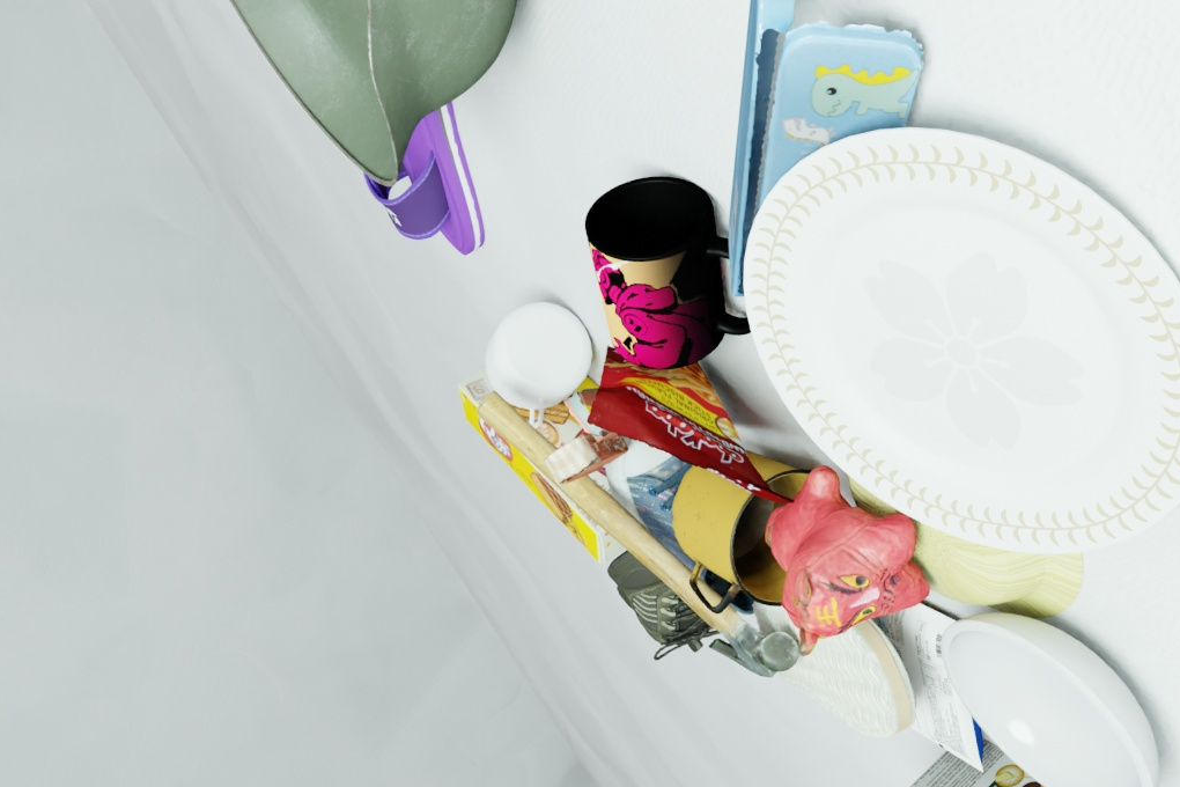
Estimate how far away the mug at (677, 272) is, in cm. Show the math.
Opposite edges: (639, 179), (687, 366)
True size parallel to the image plane ≈ 12.6 cm
Size in the image = √((687 - 639)² + (366 - 179)²) = 193 px
Focal length ≈ 1060 px
Depth = focal length · true size / size in the image = 1060 · 12.6 / 193 = 69.2 cm
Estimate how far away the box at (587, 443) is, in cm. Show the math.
Opposite edges: (552, 478), (625, 437)
True size parallel to the image plane ≈ 6.2 cm
Size in the image = √((625 - 552)² + (478 - 437)²) = 84 px
Depth = focal length · true size / size in the image = 1060 · 6.2 / 84 = 78.2 cm
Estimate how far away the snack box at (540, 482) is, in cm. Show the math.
Opposite edges: (464, 381), (622, 552)
True size parallel to the image plane ≈ 22.9 cm
Size in the image = √((622 - 464)² + (552 - 381)²) = 233 px
Depth = focal length · true size / size in the image = 1060 · 22.9 / 233 = 104.2 cm
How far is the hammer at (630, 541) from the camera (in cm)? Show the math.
Opposite edges: (480, 418), (789, 670)
True size parallel to the image plane ≈ 33.4 cm
Size in the image = √((789 - 480)² + (670 - 418)²) = 399 px
Depth = focal length · true size / size in the image = 1060 · 33.4 / 399 = 88.7 cm
